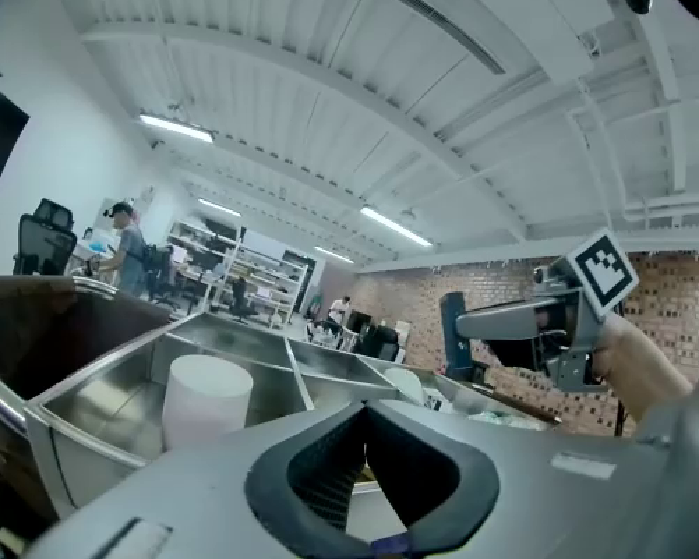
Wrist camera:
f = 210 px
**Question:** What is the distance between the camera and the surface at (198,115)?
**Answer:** Approx. 2.04 m

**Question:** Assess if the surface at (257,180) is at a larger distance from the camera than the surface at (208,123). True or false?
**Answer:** True

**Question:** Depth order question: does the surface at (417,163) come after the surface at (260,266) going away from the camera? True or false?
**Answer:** False

